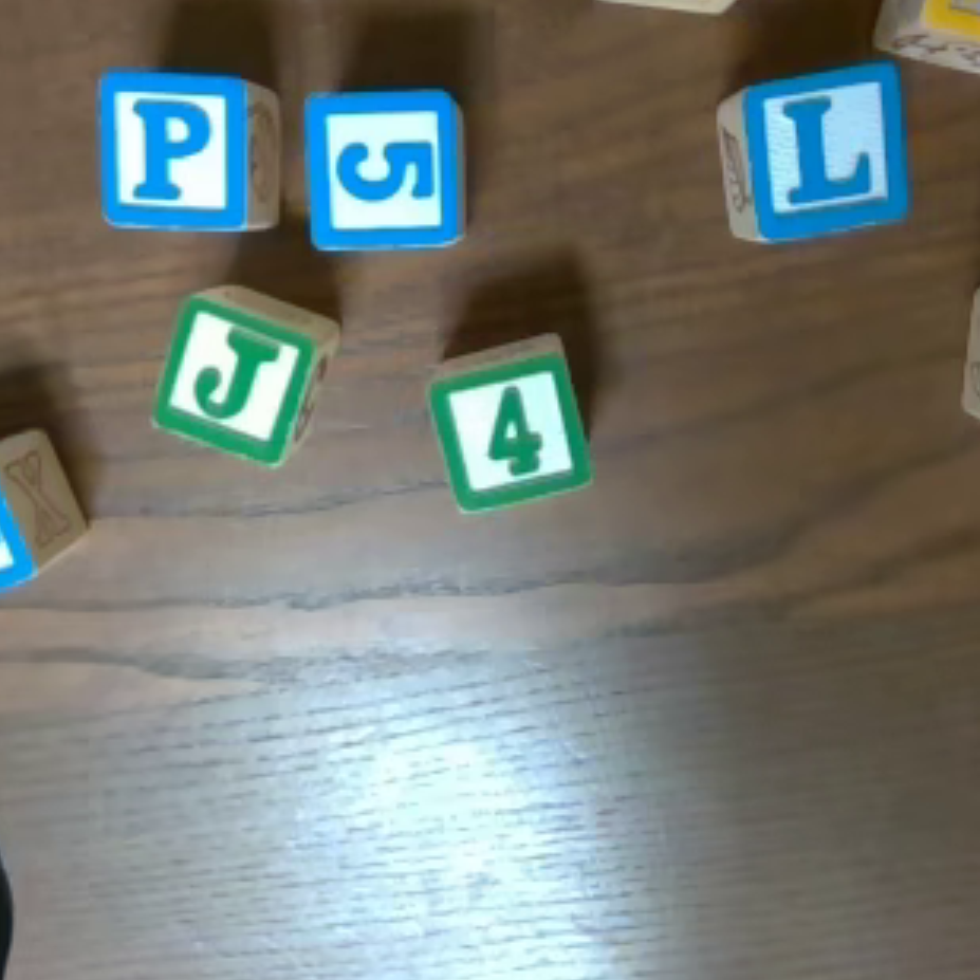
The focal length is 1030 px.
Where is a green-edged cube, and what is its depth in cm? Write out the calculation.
Position in the image: (252, 344)
Endpoints: (217, 449), (269, 300)
Span in the image = √((269 - 217)² + (449 - 300)²) = 158 px
Actual span ≈ 3.4 cm
Distance from the camera = focal length · actual span / span in the image = 1030 · 3.4 / 158 = 22.2 cm
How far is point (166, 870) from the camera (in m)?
0.29
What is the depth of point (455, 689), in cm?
27.0
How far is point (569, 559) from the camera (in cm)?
25.9
